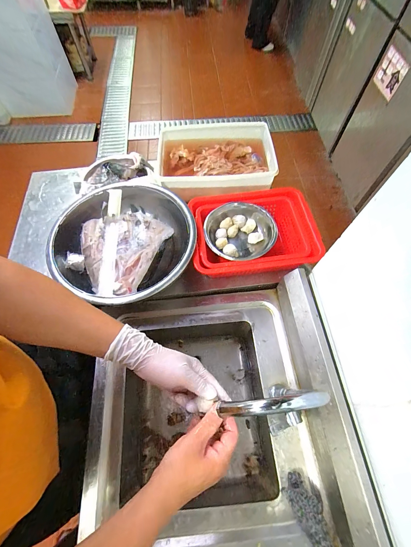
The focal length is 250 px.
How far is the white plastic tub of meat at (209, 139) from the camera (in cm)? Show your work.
Edges: (157, 166), (276, 154)
Physical span ≈ 36.9 cm
Span in the image = √((276 − 157)² + (166 − 154)²) = 120 px
Distance = focal length × physical span / span in the image = 250 × 36.9 / 120 = 76.9 cm
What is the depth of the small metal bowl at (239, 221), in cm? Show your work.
Edges: (203, 230), (278, 230)
Physical span ≈ 19.6 cm
Span in the image = 278 − 203 = 75 px
Distance = focal length × physical span / span in the image = 250 × 19.6 / 75 = 65.3 cm
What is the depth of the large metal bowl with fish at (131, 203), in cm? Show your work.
Edges: (46, 245), (196, 245)
Physical span ≈ 39.2 cm
Span in the image = 196 − 46 = 150 px
Distance = focal length × physical span / span in the image = 250 × 39.2 / 150 = 65.3 cm
